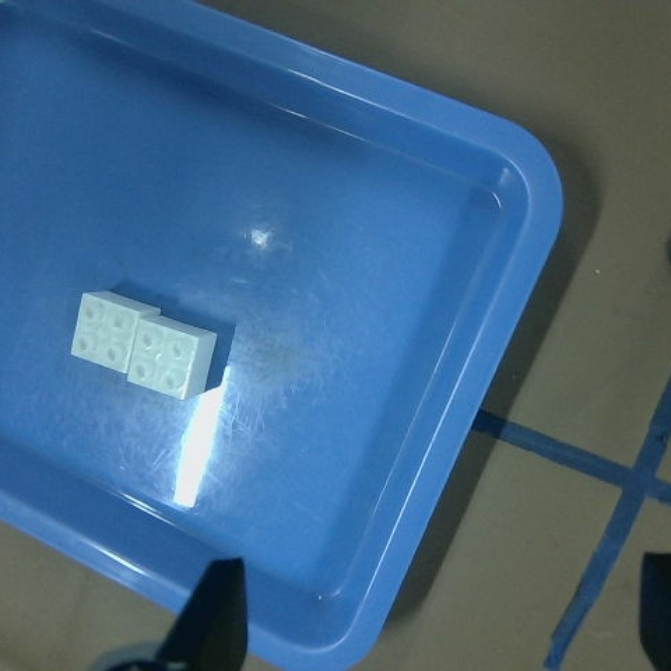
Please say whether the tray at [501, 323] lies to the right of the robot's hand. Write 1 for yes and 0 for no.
1
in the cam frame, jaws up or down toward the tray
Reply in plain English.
That's a move up.
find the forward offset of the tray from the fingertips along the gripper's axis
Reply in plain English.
11.0 centimeters ahead.
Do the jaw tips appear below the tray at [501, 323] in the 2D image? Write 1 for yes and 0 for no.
1.
